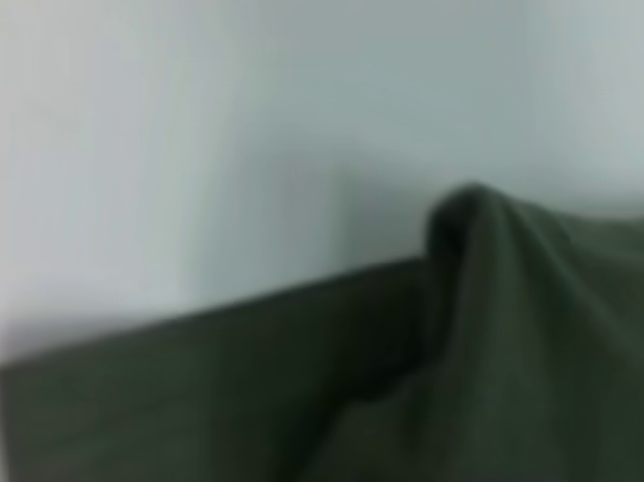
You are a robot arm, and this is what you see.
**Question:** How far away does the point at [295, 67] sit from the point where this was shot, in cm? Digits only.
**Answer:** 21.9

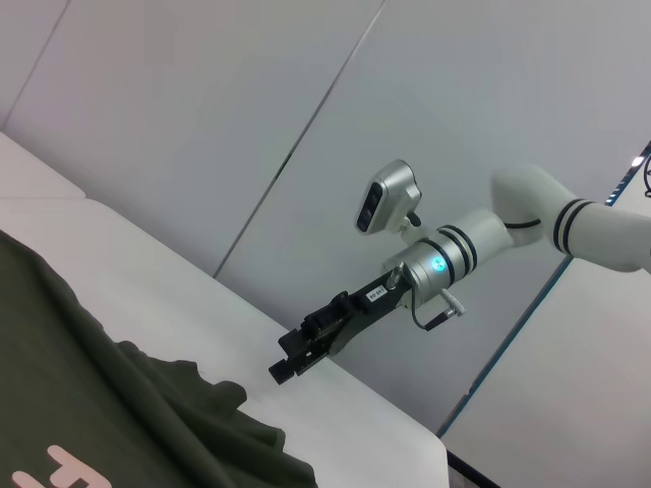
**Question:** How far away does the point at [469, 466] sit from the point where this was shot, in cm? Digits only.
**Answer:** 252.5

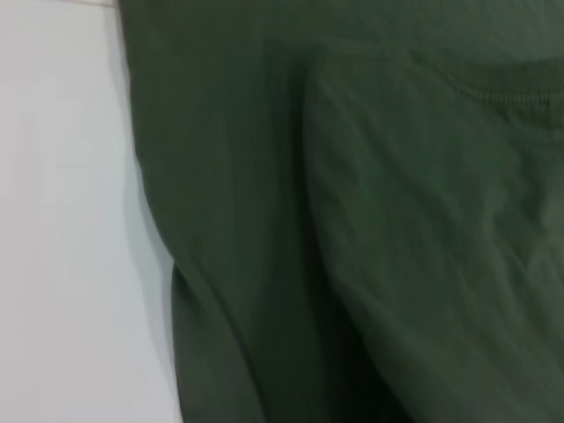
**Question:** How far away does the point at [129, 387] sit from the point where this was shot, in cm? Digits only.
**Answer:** 18.8

